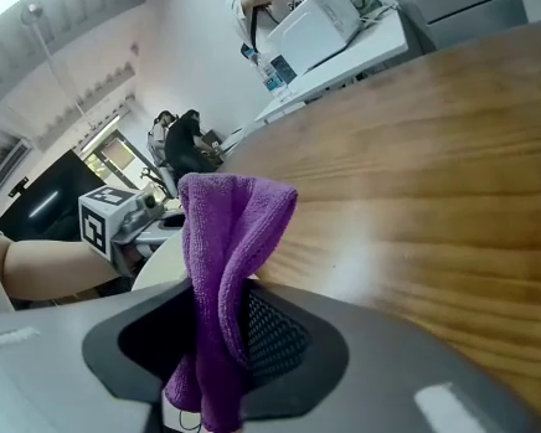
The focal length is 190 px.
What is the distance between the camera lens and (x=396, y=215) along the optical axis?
0.531 ft

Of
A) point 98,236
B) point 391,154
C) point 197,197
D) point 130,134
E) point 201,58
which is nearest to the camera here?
point 197,197

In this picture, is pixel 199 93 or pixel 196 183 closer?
pixel 196 183

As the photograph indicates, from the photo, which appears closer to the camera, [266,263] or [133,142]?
[266,263]

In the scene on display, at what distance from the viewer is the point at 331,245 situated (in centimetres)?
18.6

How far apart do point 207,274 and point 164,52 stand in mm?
3510

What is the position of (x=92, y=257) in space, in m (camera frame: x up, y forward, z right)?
(-0.068, 0.188, -0.242)

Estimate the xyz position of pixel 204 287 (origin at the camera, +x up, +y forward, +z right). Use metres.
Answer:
(-0.037, 0.091, -0.033)

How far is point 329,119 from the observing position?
0.368 metres

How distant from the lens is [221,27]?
4.589 ft

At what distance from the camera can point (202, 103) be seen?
256.1 cm

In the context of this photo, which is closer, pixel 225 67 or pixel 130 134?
pixel 225 67

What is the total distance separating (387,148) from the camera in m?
0.215

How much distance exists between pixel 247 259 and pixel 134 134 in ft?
16.134

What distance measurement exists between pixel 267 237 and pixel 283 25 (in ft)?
3.337

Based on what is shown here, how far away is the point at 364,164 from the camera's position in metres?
0.226

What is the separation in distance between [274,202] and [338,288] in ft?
0.324

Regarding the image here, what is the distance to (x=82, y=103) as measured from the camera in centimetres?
201.7

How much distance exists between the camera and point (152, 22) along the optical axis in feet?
4.922

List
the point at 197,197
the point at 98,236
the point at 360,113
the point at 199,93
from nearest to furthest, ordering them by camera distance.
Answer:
the point at 197,197
the point at 98,236
the point at 360,113
the point at 199,93

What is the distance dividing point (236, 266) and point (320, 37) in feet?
3.218

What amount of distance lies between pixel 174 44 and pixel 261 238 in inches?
126.25

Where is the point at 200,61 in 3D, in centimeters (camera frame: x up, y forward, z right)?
(208.7, 188.7, -84.0)
